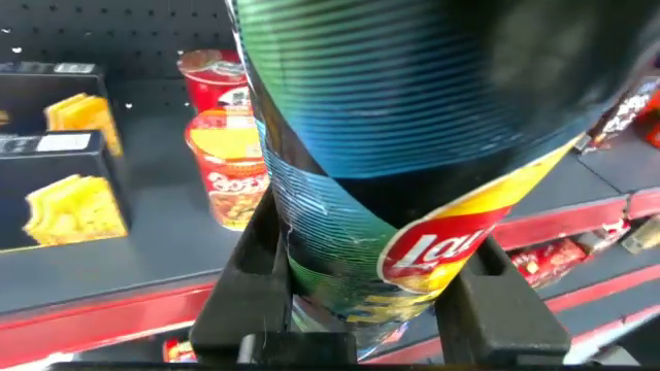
[INFO] camera range gap the spot at pixel (625, 141) over the spot at pixel (37, 17): 0.322 m.
[INFO] nearer of the tall chip can located at (414, 155) and the spot at pixel (510, 337): The tall chip can located at (414, 155).
[INFO] camera-to-spot at pixel (66, 264) distance: 0.292 m.
[INFO] closer to viewer the spot at pixel (613, 162) vs the spot at pixel (226, 82): The spot at pixel (226, 82).
[INFO] lens-to-spot at pixel (102, 312) distance: 0.279 m.
[INFO] true distance the spot at pixel (37, 17) to the tall chip can located at (414, 155): 0.489 m.
